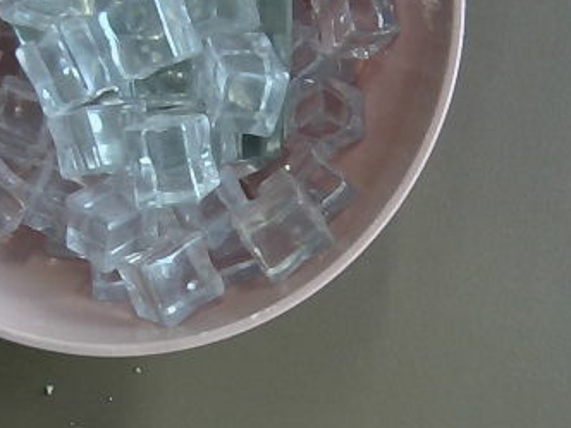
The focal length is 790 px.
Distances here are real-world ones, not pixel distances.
* **pixel x=18, y=79 to pixel x=396, y=361 dist:** 18 cm
* **camera range to pixel x=241, y=90:** 24 cm
* **range to pixel x=50, y=337:** 23 cm
* **measured depth of pixel x=396, y=361:** 32 cm
